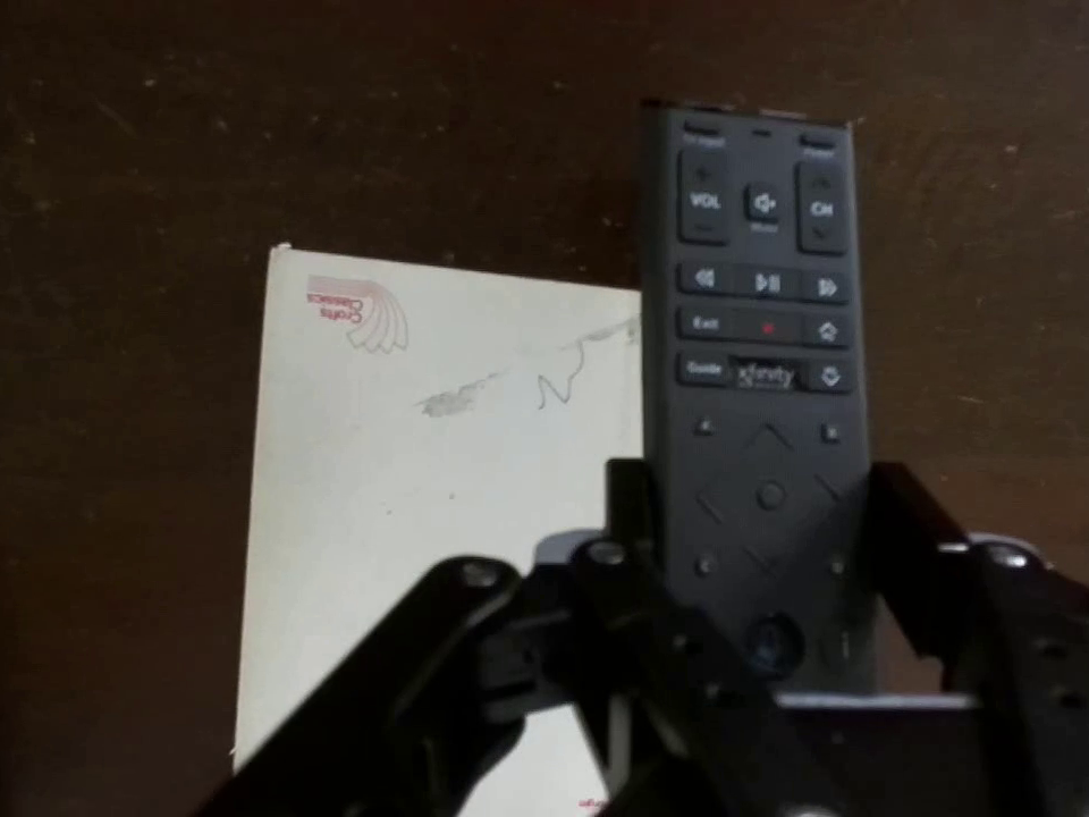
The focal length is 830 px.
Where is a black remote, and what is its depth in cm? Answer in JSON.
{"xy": [758, 455], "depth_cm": 15.8}
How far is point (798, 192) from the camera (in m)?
0.171
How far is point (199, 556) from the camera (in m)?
0.235
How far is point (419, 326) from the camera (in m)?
0.232
